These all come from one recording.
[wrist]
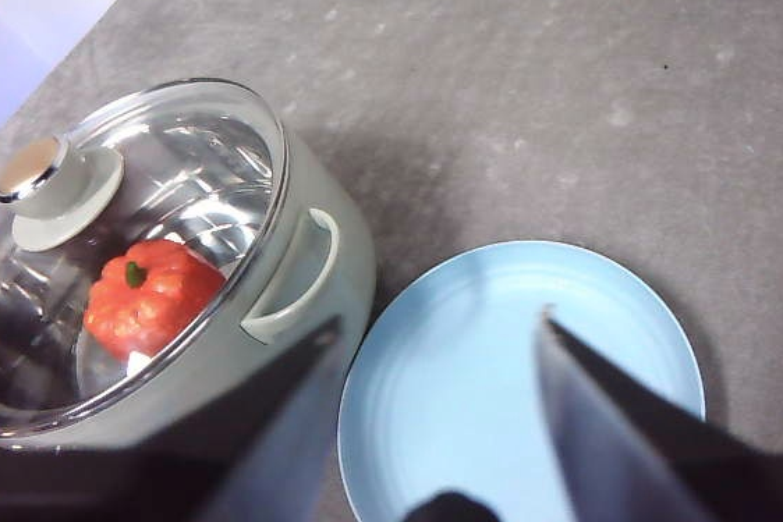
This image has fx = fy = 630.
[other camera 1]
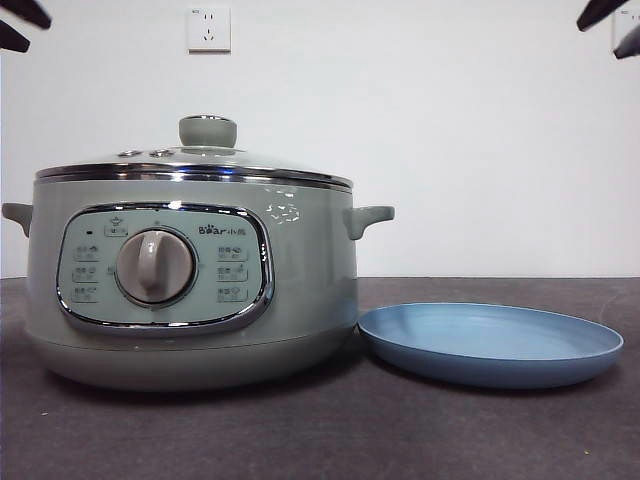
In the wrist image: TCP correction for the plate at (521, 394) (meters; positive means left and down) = -0.047, 0.158
